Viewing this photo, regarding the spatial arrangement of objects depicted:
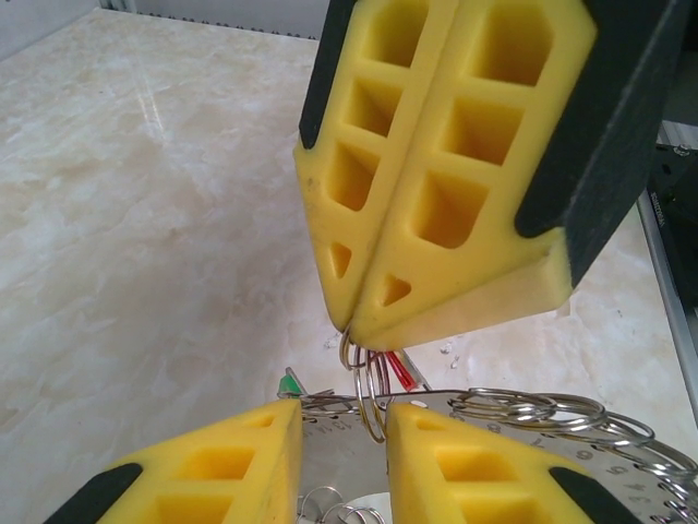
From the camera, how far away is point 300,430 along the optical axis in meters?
0.09

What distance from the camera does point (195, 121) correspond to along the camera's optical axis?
0.43m

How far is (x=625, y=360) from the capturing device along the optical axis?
269 millimetres

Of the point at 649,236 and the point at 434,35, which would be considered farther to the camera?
the point at 649,236

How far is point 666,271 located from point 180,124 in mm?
446

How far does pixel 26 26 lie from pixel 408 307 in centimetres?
72.8

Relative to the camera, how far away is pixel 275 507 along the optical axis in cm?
6.5

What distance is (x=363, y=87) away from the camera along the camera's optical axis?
0.07 meters

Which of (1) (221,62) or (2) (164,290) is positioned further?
(1) (221,62)

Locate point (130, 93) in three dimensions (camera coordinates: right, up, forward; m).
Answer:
(-0.233, 0.190, 0.469)

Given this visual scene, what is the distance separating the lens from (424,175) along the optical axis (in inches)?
2.54

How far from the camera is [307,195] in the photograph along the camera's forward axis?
0.08 meters

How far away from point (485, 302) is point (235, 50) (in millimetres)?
578

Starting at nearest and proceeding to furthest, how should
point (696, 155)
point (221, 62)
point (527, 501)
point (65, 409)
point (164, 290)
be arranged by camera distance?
point (527, 501), point (65, 409), point (164, 290), point (696, 155), point (221, 62)

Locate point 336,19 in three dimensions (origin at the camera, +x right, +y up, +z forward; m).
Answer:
(-0.001, 0.043, 0.075)

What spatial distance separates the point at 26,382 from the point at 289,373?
0.15 meters

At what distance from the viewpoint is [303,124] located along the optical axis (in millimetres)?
80
